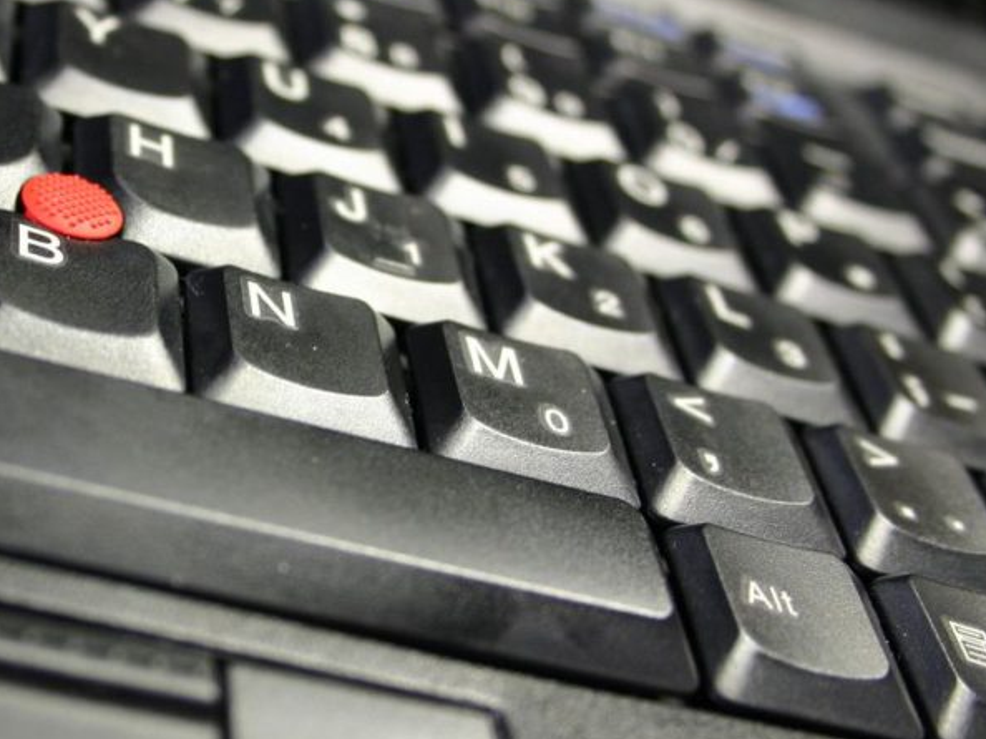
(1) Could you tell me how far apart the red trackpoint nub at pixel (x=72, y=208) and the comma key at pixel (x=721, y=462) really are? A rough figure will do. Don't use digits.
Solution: Five centimetres
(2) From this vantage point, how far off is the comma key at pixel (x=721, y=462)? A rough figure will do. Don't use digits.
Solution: Sixteen centimetres
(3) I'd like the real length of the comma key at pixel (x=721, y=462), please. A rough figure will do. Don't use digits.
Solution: Two centimetres
